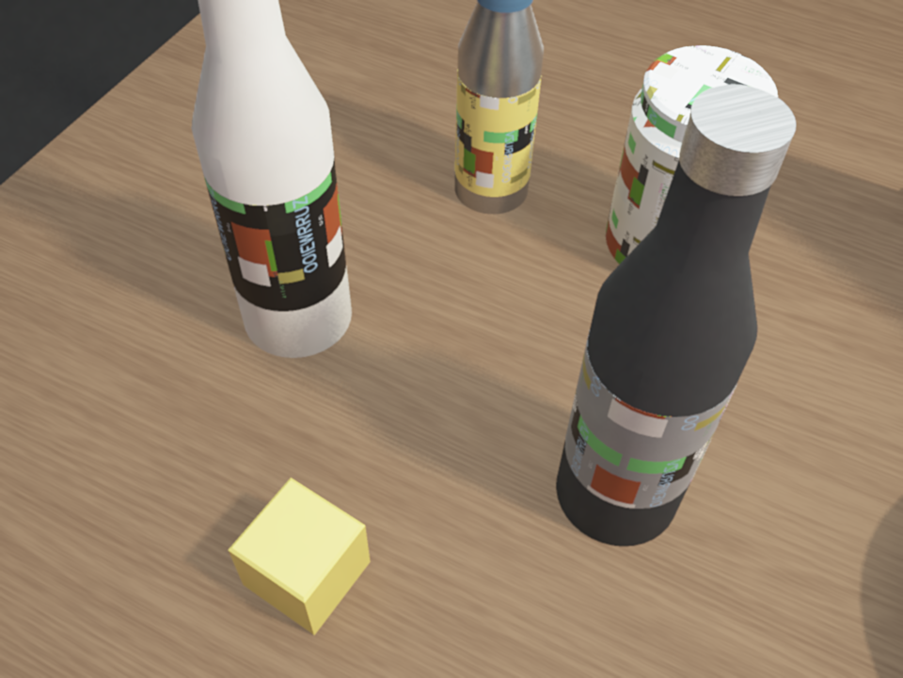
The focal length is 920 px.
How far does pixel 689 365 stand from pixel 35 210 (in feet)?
1.386

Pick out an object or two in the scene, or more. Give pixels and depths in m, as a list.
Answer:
- bottle (673, 326): 0.313 m

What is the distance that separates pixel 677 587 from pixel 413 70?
0.399 meters

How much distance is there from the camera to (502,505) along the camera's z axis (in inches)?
17.58

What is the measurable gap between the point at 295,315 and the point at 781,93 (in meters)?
0.386

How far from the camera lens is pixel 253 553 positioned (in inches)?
15.20

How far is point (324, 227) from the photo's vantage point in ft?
1.426

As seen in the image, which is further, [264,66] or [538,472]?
[538,472]

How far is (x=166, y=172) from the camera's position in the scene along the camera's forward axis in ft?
1.909

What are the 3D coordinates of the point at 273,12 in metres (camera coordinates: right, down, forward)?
(-0.069, -0.126, 0.356)

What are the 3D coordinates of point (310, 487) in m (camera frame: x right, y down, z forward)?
(-0.069, 0.073, 0.451)

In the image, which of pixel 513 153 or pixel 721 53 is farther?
pixel 513 153

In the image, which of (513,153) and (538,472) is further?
(513,153)

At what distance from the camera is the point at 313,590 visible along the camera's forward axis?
14.88 inches

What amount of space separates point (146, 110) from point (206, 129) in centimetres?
26.1

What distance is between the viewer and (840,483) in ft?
1.498

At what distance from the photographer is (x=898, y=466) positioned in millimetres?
463

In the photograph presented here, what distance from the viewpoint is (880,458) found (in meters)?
0.466
